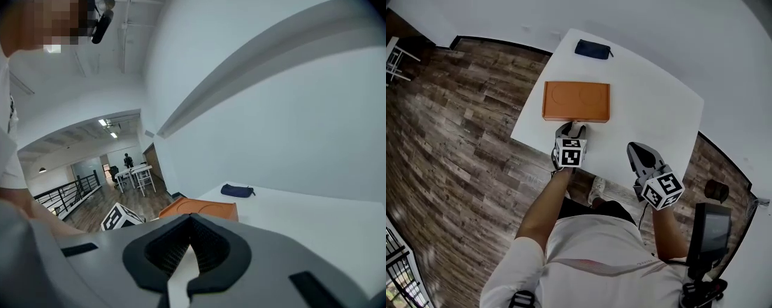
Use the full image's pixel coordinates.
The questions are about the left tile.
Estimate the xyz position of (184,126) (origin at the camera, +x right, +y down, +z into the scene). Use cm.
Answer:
(-10.6, -36.4, 138.4)

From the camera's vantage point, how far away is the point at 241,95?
63.3 cm

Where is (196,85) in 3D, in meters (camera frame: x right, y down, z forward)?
(0.031, -0.526, 0.730)

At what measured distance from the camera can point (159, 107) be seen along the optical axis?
1.565 metres

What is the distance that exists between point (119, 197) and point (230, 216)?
12.845 ft

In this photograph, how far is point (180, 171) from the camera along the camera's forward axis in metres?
1.957

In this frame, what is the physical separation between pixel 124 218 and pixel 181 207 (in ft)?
0.852

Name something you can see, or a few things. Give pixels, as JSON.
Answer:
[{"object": "box", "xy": [198, 210]}]

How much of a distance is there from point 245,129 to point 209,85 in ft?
1.460

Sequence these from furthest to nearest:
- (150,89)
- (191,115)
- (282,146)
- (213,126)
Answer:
1. (150,89)
2. (191,115)
3. (213,126)
4. (282,146)

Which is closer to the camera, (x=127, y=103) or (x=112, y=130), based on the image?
(x=127, y=103)

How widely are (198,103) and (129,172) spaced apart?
3703mm

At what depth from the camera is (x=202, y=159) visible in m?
1.230

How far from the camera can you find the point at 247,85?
22.55 inches

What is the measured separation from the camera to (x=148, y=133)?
2226 mm

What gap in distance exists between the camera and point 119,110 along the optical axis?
6.106 feet

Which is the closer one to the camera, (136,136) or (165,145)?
(165,145)

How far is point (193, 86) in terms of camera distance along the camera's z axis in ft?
2.530
